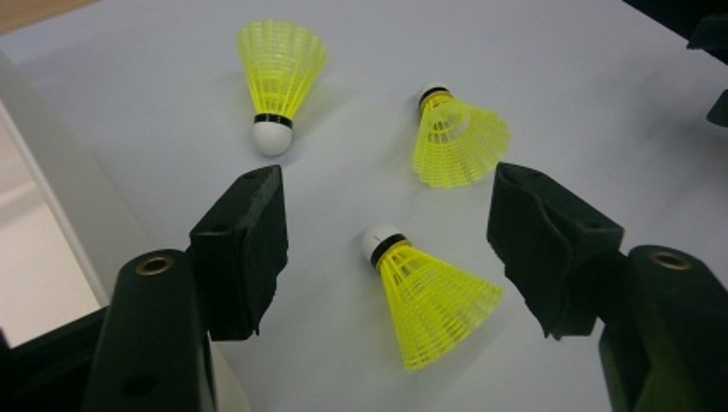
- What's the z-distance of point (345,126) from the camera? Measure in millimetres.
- About 288 millimetres
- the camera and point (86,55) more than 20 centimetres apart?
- Yes
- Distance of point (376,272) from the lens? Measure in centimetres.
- About 23.7 centimetres
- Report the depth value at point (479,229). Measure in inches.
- About 10.2 inches
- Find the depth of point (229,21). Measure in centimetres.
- About 32.6 centimetres
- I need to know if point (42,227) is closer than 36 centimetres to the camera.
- Yes
